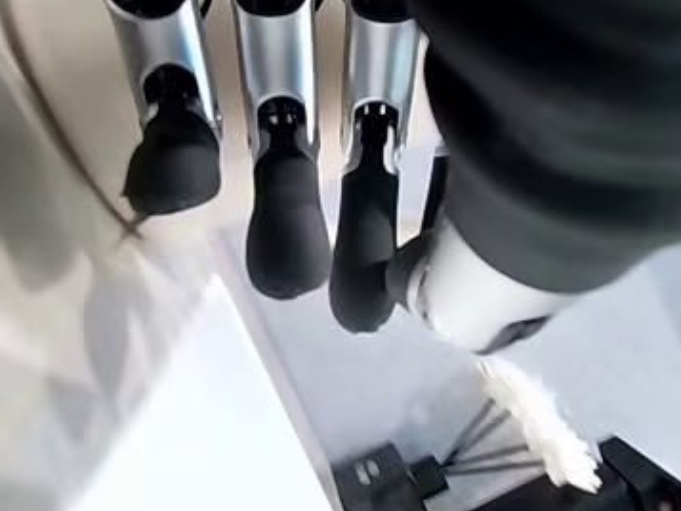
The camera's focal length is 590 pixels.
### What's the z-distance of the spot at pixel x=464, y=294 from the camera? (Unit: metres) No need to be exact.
0.10 m.

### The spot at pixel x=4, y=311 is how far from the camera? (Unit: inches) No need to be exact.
6 in.

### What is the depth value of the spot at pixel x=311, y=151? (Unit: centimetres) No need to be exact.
15 cm.

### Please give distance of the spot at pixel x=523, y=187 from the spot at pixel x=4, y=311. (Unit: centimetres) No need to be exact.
13 cm.

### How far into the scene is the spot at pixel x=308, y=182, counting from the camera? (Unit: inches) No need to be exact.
5 in.

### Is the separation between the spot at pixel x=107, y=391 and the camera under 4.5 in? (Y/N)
N.

